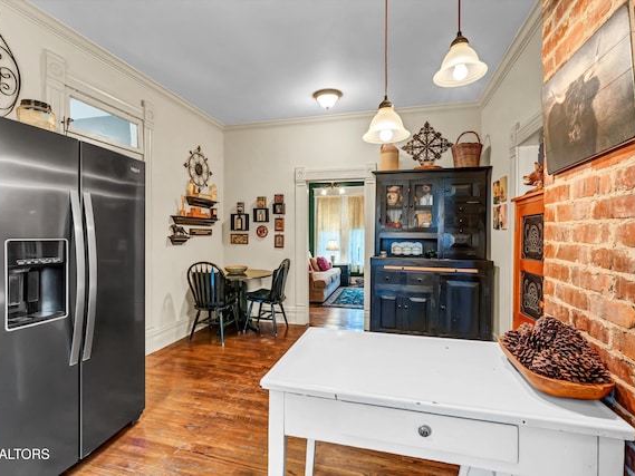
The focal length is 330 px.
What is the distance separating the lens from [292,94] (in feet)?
12.8

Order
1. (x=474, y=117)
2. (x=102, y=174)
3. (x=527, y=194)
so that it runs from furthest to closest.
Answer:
(x=474, y=117), (x=527, y=194), (x=102, y=174)

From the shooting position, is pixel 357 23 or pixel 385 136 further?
pixel 357 23

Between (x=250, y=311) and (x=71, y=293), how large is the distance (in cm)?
291

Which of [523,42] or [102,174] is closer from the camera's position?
[102,174]

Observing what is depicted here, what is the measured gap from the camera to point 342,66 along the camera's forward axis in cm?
327

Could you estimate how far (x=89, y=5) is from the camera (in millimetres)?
2332

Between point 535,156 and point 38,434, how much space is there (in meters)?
3.91

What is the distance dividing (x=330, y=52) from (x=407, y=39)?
66 centimetres

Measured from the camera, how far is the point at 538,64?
252 cm

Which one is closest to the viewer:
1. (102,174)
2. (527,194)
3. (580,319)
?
(580,319)

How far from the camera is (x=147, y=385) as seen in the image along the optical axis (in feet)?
9.20

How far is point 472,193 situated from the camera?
3953 millimetres

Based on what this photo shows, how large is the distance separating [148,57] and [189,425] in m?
3.13

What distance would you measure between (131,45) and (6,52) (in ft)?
3.00

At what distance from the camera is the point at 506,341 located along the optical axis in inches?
48.9

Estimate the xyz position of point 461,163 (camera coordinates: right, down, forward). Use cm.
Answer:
(166, -86, 393)

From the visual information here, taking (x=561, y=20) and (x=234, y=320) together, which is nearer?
(x=561, y=20)

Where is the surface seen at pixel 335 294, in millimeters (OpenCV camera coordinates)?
(367, 1202, 7068)

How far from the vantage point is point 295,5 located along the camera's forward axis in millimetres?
2383

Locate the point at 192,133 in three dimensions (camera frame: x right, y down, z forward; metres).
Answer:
(-1.64, -1.37, 4.31)

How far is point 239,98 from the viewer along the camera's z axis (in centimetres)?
402

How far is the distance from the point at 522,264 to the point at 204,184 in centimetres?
382
